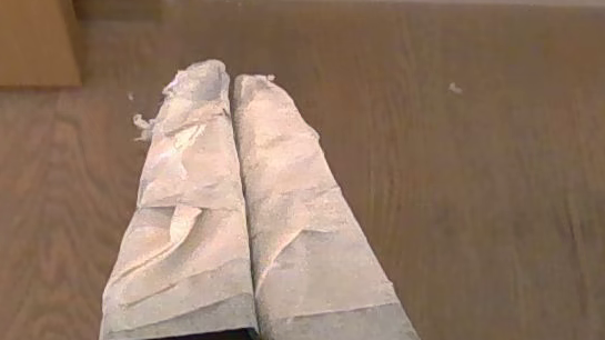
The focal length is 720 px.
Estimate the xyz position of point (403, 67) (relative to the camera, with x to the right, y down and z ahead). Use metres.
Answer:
(0.107, -0.115, 0.830)

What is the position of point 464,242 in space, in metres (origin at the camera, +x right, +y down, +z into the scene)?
(0.155, 0.070, 0.769)

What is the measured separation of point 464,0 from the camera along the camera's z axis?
2.853 feet

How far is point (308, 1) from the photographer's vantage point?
0.840 metres

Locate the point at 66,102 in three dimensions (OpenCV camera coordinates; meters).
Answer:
(-0.255, -0.072, 0.749)

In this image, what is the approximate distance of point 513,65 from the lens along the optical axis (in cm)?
85.2

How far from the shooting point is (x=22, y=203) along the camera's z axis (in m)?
0.704

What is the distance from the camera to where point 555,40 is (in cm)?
87.3

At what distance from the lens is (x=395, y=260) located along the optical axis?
749 millimetres

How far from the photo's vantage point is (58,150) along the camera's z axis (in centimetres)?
73.0

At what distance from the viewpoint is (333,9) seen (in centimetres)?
84.2

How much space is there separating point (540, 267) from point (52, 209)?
485 mm

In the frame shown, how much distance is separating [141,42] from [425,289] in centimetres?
39.2

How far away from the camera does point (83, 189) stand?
719 millimetres
